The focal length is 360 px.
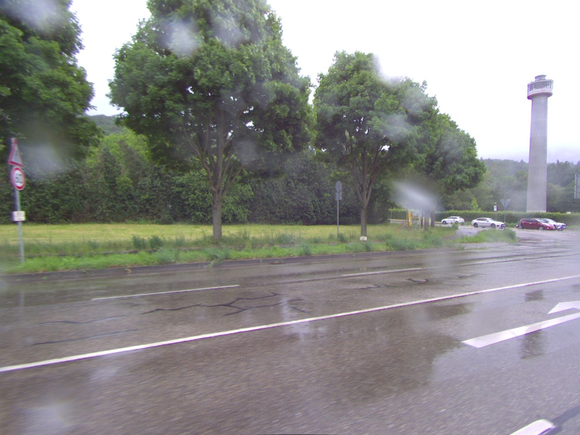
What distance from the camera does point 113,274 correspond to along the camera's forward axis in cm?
1003

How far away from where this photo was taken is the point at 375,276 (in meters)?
8.94

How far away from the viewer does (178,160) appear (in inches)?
751

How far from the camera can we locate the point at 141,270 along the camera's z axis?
33.9 ft

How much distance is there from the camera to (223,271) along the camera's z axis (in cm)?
1164

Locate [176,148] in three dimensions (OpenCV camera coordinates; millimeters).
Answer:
(-5921, -3455, 18854)

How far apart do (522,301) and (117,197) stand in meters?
44.5

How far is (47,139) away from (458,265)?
16.3m

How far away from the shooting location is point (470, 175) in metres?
35.1

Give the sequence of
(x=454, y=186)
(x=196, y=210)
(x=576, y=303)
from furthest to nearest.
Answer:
1. (x=196, y=210)
2. (x=454, y=186)
3. (x=576, y=303)

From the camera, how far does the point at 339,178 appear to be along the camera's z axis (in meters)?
23.6

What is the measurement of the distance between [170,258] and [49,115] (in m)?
6.52

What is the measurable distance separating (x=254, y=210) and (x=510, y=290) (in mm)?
42158

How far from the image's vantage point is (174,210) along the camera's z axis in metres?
43.9

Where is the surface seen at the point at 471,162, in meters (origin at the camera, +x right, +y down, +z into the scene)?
(17.65, -5.18, 34.33)

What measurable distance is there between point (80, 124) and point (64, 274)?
886cm

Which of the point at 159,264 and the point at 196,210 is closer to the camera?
the point at 159,264

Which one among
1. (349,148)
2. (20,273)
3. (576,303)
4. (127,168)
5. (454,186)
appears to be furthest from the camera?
(127,168)

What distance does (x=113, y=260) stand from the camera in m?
10.2

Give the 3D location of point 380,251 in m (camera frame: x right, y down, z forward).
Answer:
(3.77, 1.37, 14.73)

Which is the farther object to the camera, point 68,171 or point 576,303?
point 68,171

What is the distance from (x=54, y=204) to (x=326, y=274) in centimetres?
4013

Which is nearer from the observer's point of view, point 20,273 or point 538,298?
point 538,298
